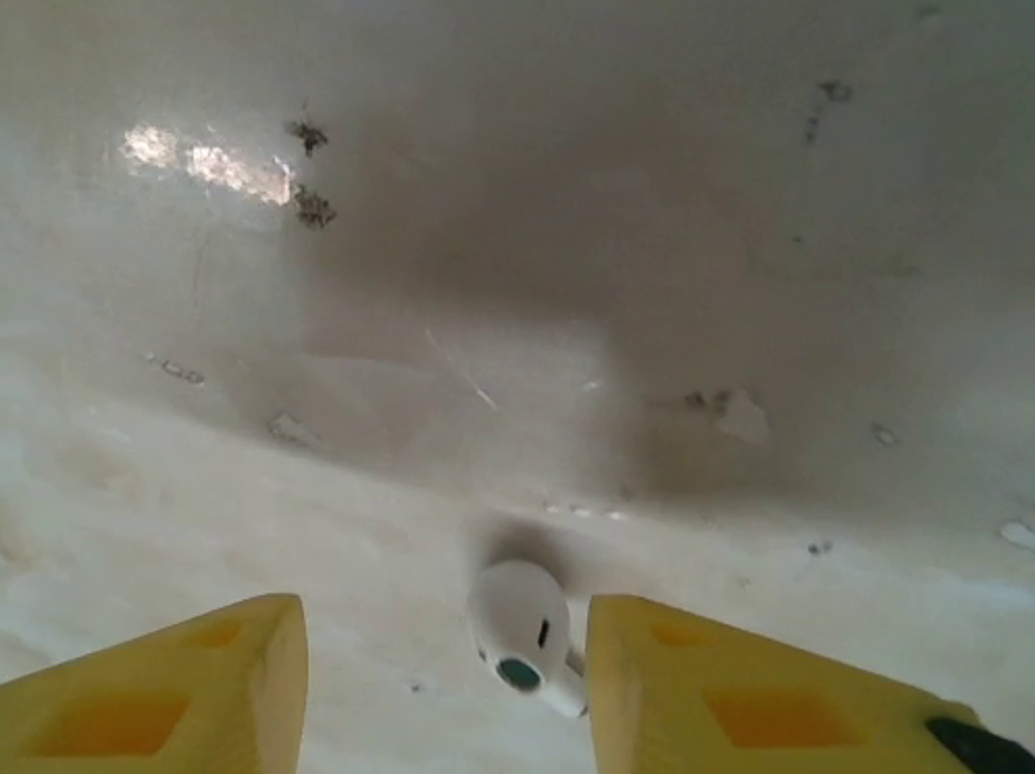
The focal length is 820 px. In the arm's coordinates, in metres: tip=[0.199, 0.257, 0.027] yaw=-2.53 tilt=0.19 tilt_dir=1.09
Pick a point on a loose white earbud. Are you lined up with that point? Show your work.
Loose white earbud: pixel (525, 639)
Spot straight below the gripper: (470, 517)
Gap right in the image ≈ 0.008 m
Gap up in the image ≈ -0.007 m
Image right, in the arm's axes = (cos(yaw), sin(yaw)) = (cos(-2.53), sin(-2.53)) = (-0.819, -0.574)
Image up, in the arm's axes = (-sin(yaw), cos(yaw)) = (0.574, -0.819)
Move = gap right × image right + gap up × image up = 0.008 × (-0.819, -0.574) + (-0.007) × (0.574, -0.819) = (-0.011, 0.001) m
Goal = tip + move = (0.199, 0.257) + (-0.011, 0.001) = (0.188, 0.258) m
Length of the move = √((-0.011)² + 0.001²) = 0.011 m
Lined up (within 0.02 m)? 0.011 < 0.02, so yes
